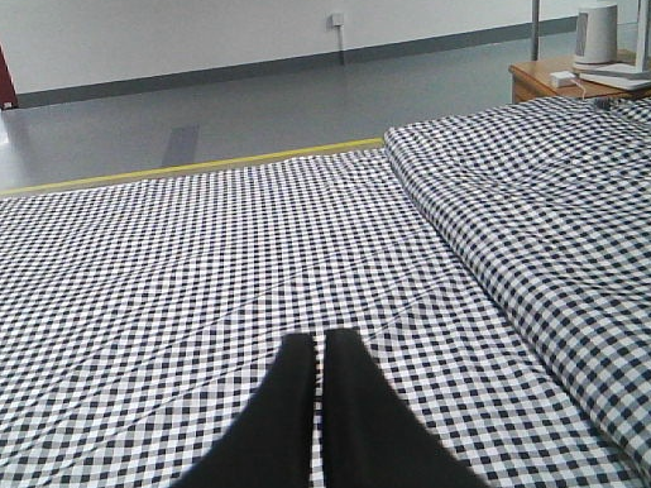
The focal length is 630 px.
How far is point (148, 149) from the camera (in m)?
3.461
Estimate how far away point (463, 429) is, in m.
0.699
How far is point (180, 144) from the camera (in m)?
3.485
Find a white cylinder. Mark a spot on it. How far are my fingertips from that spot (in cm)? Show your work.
Where the fingertips would meet: at (321, 374), depth ≈ 12.0 cm
White cylinder: at (596, 34), depth ≈ 191.6 cm
Ahead = object depth − fingertip depth = 191.6 − 12.0 = 179.6 cm
Right of the fingertips ≈ 83.8 cm
Down from the fingertips ≈ -58.7 cm
Straight-line distance = √(ahead² + right² + down²) = √(179.6² + 83.8² + (-58.7)²) = 206.7 cm
